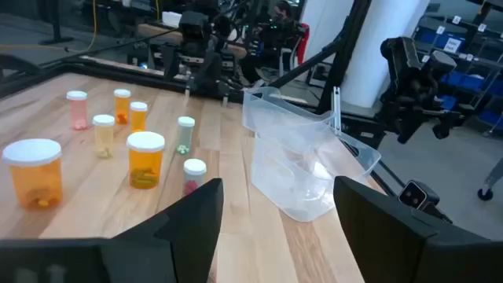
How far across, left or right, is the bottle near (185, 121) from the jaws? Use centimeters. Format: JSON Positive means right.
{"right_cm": -12.2}
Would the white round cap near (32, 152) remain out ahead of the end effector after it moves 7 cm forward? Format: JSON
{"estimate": true}
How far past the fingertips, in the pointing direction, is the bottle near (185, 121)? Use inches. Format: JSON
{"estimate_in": 12.0}
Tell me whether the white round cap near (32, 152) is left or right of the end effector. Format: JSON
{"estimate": "left"}
